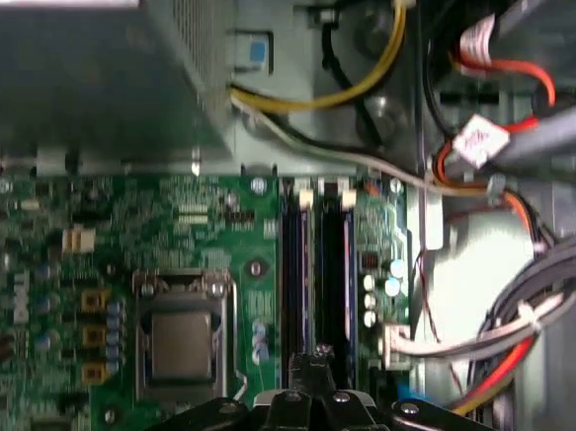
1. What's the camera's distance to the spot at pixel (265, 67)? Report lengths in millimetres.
about 221 millimetres
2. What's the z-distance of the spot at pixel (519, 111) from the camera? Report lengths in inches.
about 8.6 inches
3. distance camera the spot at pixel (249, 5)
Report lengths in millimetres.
about 222 millimetres
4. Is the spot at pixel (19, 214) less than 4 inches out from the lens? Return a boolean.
false
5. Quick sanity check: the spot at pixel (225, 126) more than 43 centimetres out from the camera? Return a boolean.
false
